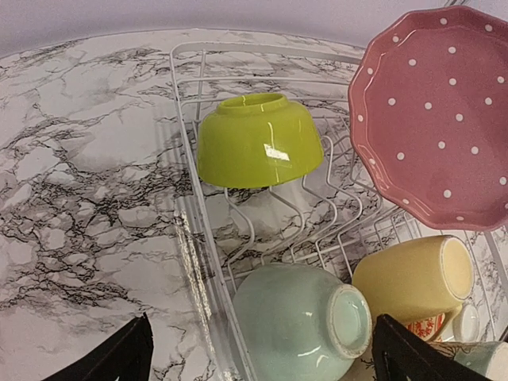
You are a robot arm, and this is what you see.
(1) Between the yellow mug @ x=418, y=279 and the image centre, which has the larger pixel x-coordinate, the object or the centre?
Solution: the object
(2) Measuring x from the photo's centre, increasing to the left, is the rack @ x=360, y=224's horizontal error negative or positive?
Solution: negative
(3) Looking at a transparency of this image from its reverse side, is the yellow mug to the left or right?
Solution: left
